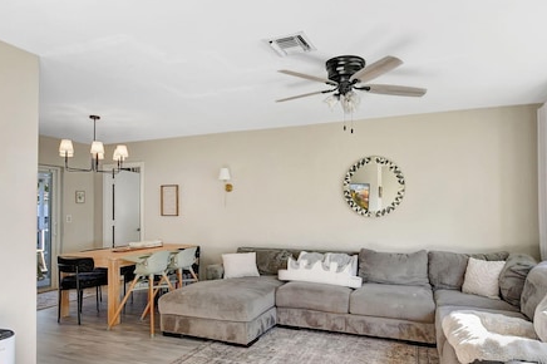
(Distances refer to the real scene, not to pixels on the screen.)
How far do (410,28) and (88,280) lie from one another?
4220mm

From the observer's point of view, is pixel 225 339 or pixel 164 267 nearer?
pixel 225 339

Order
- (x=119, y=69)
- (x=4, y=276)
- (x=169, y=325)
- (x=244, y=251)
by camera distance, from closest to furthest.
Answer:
(x=4, y=276), (x=119, y=69), (x=169, y=325), (x=244, y=251)

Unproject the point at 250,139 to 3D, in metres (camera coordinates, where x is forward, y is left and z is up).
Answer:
(5.42, 0.33, 0.61)

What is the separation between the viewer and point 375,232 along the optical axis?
460 centimetres

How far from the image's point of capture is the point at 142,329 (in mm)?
3941

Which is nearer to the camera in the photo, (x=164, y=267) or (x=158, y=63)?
(x=158, y=63)

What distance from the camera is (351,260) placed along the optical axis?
13.9ft

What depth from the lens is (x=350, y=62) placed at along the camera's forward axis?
104 inches

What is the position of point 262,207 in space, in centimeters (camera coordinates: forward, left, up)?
(528, 15, -38)

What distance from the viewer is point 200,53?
280 cm

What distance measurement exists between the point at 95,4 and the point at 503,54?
2.83 metres

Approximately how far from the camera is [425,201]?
14.4 feet

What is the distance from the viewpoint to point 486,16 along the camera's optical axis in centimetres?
221

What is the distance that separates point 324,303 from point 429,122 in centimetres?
255

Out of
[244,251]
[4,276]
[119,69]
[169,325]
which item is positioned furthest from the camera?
[244,251]

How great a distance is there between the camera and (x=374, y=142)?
4689mm

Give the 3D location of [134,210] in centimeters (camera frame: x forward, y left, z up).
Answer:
(687, 259, -54)

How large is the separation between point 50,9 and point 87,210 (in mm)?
4924

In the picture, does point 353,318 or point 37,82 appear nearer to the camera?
point 37,82

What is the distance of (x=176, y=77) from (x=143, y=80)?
0.33 meters

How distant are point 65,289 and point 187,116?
2506mm

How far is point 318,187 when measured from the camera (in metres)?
4.96
